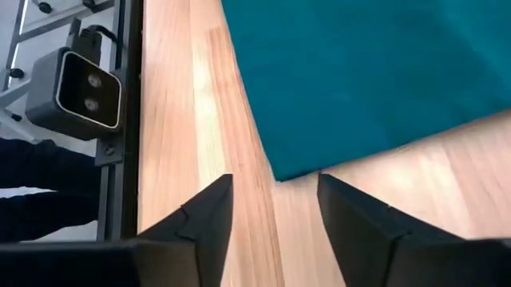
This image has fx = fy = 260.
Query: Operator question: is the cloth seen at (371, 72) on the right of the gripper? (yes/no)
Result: Yes.
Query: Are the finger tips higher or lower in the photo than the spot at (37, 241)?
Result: Higher.
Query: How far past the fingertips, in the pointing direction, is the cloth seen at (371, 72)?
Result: 69 mm.
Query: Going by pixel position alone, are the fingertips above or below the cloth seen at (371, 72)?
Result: Below.
